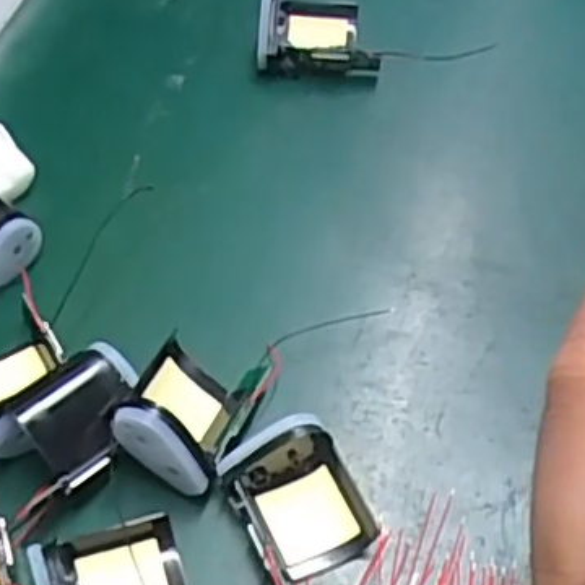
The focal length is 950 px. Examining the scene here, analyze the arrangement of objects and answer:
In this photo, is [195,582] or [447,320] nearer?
[195,582]

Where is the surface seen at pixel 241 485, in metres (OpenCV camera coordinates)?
(-0.015, 0.058, 0.282)

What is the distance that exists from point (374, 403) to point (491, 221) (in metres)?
0.10

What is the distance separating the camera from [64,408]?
295 mm

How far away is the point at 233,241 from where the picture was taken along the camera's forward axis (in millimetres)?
351

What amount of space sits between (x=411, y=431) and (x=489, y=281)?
0.07 metres

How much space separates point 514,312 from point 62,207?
0.569ft

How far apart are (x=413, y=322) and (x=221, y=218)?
0.08 m

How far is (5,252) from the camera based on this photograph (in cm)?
33.4

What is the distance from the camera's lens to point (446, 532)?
0.29 meters

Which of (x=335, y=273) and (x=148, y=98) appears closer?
(x=335, y=273)

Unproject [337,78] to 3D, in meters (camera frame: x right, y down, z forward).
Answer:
(0.019, -0.090, 0.412)

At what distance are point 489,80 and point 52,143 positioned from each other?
182mm

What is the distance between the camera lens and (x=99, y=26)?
0.43m

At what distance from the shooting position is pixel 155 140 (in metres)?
0.39

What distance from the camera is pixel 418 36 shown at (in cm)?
42.5

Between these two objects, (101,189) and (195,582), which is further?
(101,189)

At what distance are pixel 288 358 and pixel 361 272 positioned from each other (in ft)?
0.16

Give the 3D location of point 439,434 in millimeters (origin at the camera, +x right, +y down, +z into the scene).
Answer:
(48, 47, 310)

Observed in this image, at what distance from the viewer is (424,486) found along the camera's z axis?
0.30 metres

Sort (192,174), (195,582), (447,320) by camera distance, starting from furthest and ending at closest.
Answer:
(192,174)
(447,320)
(195,582)

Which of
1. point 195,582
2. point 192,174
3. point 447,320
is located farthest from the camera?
point 192,174

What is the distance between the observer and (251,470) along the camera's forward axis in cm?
28.7
